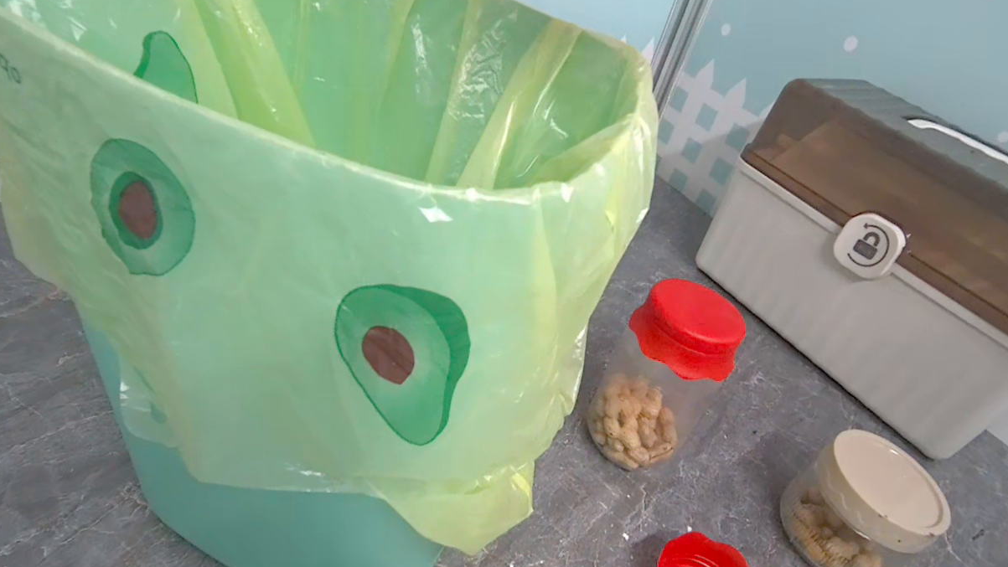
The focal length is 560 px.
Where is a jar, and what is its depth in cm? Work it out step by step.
Location: (865, 509)
Opposite edges: (809, 562), (915, 460)
Size in the image = √((915 - 809)² + (562 - 460)²) = 147 px
Real size ≈ 10.1 cm
Distance = focal length · real size / size in the image = 560 · 10.1 / 147 = 38.5 cm
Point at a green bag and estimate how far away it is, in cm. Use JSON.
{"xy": [323, 163], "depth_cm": 12.5}
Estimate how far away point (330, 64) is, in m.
0.31
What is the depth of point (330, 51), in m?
0.30
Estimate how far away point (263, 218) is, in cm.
13.5
